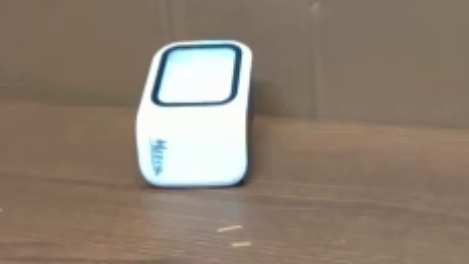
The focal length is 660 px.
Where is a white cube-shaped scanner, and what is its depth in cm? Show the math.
Location: (194, 129)
Edge pixels: (137, 113), (250, 113)
Apparent size = 250 − 137 = 113 px
Actual size ≈ 9.2 cm
Distance from the camera = focal length × actual size / apparent size = 660 × 9.2 / 113 = 53.7 cm
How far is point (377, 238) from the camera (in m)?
0.460
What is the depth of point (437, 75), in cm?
61.1
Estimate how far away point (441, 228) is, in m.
0.470
